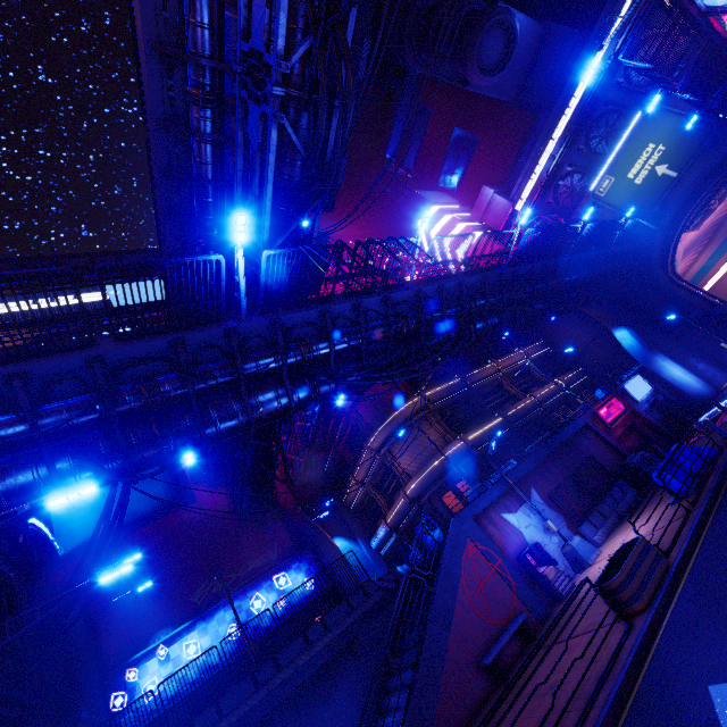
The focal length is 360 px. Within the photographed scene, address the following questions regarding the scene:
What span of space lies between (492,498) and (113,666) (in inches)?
868

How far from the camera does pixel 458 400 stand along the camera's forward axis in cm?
3095

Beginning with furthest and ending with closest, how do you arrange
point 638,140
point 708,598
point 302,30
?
point 638,140 > point 302,30 > point 708,598

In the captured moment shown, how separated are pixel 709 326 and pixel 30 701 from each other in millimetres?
45660

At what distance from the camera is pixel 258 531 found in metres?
26.3

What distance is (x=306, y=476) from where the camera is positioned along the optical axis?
3419 cm

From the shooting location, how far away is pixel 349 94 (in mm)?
8578

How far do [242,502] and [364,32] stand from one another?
1021 inches

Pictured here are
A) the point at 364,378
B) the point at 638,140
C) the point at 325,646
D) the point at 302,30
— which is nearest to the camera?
the point at 302,30

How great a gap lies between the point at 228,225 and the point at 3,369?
28.6 feet

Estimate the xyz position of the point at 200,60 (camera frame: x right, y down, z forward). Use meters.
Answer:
(-4.85, -9.00, 10.80)

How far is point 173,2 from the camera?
1047 cm

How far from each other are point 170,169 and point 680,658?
19070 mm

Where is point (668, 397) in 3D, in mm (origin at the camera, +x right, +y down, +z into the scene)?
(23520, 2584, 28031)

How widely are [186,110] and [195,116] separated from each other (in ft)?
2.60

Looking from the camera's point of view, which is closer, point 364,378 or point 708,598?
point 708,598

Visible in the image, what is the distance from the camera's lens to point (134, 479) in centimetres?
889

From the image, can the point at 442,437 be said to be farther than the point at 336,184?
Yes

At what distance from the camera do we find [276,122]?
9.91m

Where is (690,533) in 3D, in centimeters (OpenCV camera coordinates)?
(938, 488, 1045)

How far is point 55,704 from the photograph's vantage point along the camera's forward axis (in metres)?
13.7

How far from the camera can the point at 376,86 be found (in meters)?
66.8

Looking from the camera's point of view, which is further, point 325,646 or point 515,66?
point 515,66
